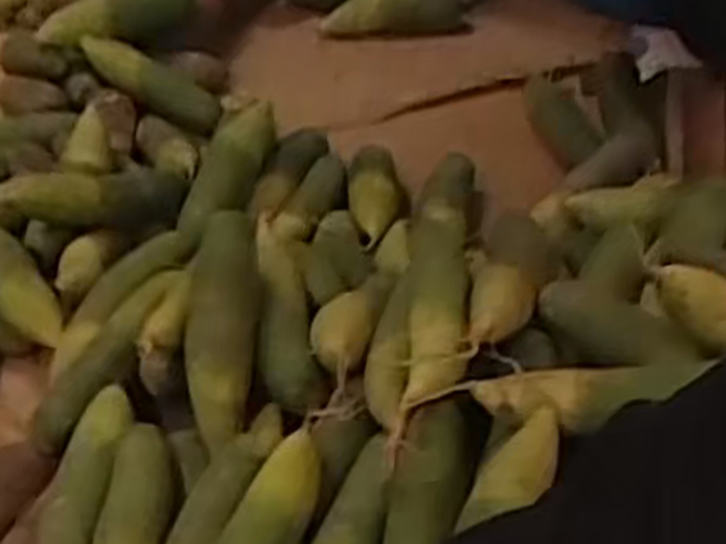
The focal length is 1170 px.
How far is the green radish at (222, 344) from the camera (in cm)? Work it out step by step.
Opposite edges: (234, 211), (208, 449)
True size ~ 19.9 cm
Apparent size = sqrt((234 - 208)**2 + (449 - 211)**2) = 239 px
Depth = focal length * true size / apparent size = 1170 * 19.9 / 239 = 97.4 cm
